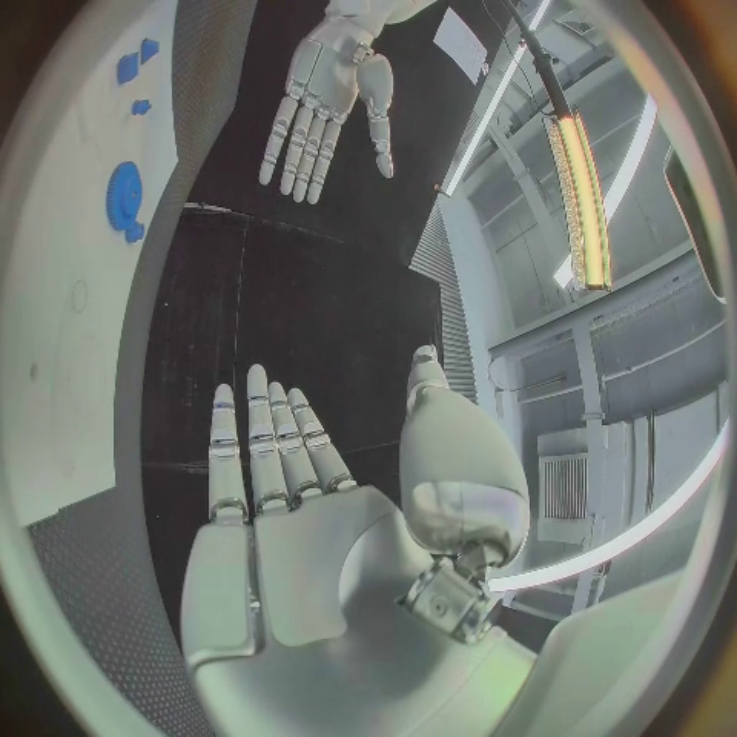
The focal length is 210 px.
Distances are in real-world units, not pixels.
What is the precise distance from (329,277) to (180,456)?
2.832 feet

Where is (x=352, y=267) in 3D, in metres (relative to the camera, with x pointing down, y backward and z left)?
(-0.407, -1.015, 0.047)

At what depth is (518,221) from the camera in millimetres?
1879

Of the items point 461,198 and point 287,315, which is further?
point 461,198

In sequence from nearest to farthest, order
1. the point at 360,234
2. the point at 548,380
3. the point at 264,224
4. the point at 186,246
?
the point at 186,246
the point at 264,224
the point at 360,234
the point at 548,380

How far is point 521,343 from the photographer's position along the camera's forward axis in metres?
1.71

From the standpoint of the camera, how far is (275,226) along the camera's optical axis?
79.1 cm

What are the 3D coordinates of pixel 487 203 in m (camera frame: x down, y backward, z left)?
(-1.784, -2.177, -1.707)

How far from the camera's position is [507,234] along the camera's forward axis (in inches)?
80.34

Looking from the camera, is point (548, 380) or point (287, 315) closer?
point (287, 315)

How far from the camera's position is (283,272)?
0.83 meters

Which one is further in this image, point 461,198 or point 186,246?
point 461,198

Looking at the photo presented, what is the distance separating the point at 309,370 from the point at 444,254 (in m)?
1.60

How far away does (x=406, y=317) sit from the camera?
3.890 ft

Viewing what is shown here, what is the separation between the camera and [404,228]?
1046 mm

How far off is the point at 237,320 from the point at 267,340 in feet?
0.46

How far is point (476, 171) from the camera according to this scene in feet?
6.62

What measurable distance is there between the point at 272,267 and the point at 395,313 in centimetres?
67.1

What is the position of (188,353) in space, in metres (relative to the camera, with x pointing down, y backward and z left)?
(-0.039, -0.594, 0.627)

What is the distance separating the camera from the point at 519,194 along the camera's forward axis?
1.75 meters

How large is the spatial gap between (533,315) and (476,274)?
0.78 meters

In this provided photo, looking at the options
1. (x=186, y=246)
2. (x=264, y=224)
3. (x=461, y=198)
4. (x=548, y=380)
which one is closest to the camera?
(x=186, y=246)

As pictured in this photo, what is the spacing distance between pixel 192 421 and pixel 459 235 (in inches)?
99.59
